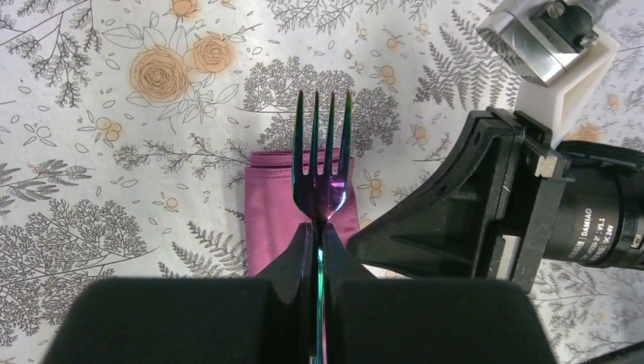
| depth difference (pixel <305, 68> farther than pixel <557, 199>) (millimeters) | 117 |
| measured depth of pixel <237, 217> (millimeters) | 255 |
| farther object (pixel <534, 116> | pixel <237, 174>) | pixel <237, 174> |
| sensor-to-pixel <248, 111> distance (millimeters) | 251 |
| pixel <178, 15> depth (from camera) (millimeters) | 235 |
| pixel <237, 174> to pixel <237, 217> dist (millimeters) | 34 |
